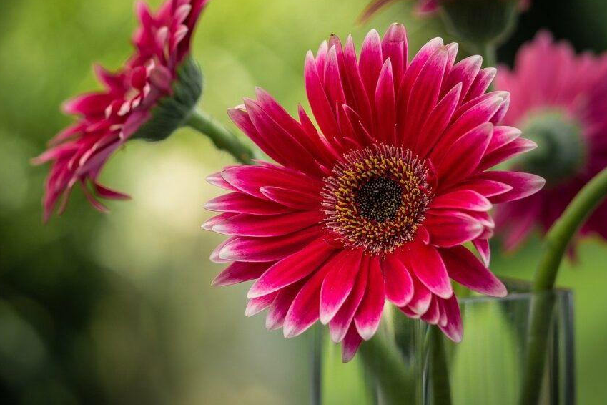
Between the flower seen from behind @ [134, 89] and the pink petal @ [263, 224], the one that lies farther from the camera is the flower seen from behind.
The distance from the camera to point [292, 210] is 13.6 inches.
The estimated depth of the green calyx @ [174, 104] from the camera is 15.0 inches.
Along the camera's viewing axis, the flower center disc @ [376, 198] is 13.7 inches out.
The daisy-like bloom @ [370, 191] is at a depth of 13.6 inches.
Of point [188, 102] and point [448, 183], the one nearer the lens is point [448, 183].
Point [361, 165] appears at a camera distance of 13.7 inches.
